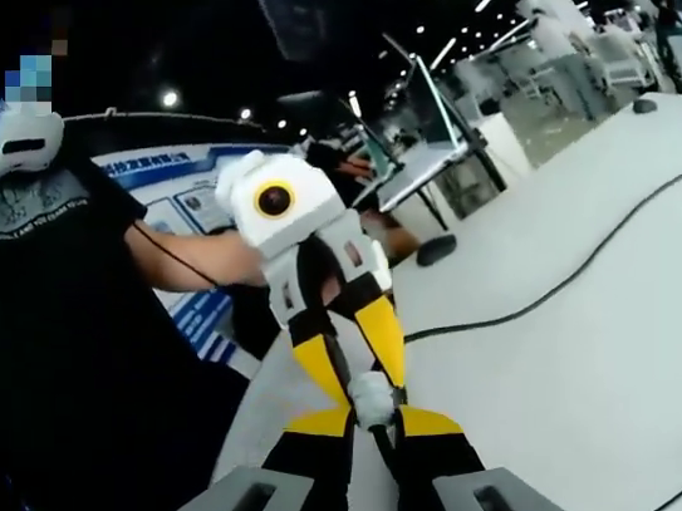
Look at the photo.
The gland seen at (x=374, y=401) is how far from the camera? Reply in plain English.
The gland seen at (x=374, y=401) lies at roughly 10.4 centimetres from the camera.
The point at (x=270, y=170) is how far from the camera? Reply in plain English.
The point at (x=270, y=170) lies at roughly 16.7 centimetres from the camera.
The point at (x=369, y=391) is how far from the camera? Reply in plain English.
The point at (x=369, y=391) lies at roughly 10.9 centimetres from the camera.
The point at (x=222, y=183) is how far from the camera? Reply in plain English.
The point at (x=222, y=183) lies at roughly 19.4 centimetres from the camera.
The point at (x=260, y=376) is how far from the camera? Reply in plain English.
The point at (x=260, y=376) lies at roughly 28.5 centimetres from the camera.
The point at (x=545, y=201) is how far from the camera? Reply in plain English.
The point at (x=545, y=201) lies at roughly 39.6 centimetres from the camera.
